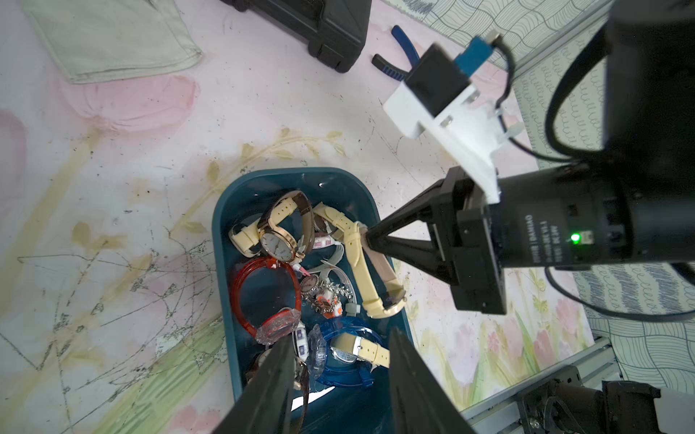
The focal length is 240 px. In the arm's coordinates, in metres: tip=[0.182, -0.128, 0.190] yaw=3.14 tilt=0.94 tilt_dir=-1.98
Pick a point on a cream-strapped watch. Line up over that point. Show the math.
Cream-strapped watch: pixel (356, 247)
Going straight down, the gripper lands at: (268, 328)
Gap right in the picture ~ 0.058 m
Gap up in the picture ~ 0.061 m
Picture right, in the arm's axes = (cos(yaw), sin(yaw)) = (cos(3.14), sin(3.14)) = (-1.000, 0.002)
Picture up, in the arm's axes = (-sin(yaw), cos(yaw)) = (-0.002, -1.000)
Move = gap right * picture right + gap up * picture up = 0.058 * (-1.000, 0.002) + 0.061 * (-0.002, -1.000) = (-0.058, -0.061) m
Goal = tip + move = (0.182, -0.128) + (-0.058, -0.061) = (0.124, -0.189) m
Distance to move = sqrt((-0.058)**2 + (-0.061)**2) = 0.084 m
Lined up already (within 0.02 m)? 0.084 >= 0.02, so no
